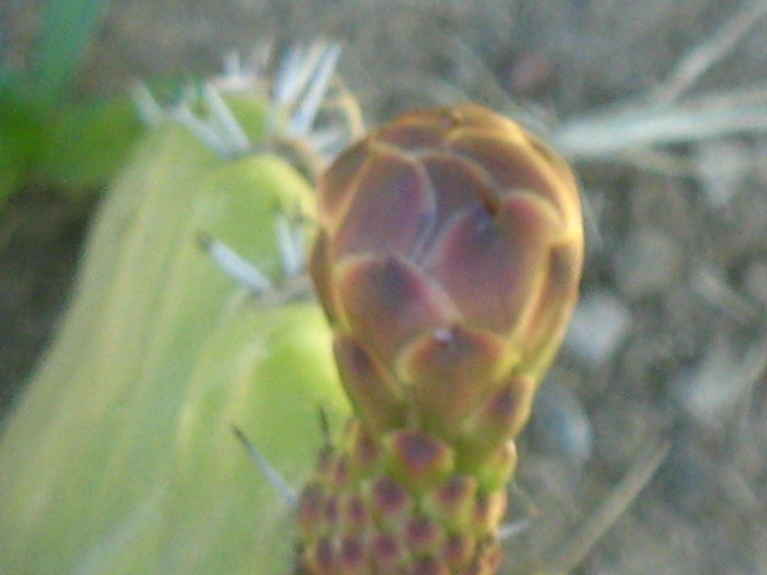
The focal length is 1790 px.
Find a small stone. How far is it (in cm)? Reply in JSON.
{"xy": [561, 424], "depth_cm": 22.3}
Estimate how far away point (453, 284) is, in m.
0.110
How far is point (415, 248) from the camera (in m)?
0.111
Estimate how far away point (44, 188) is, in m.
0.225
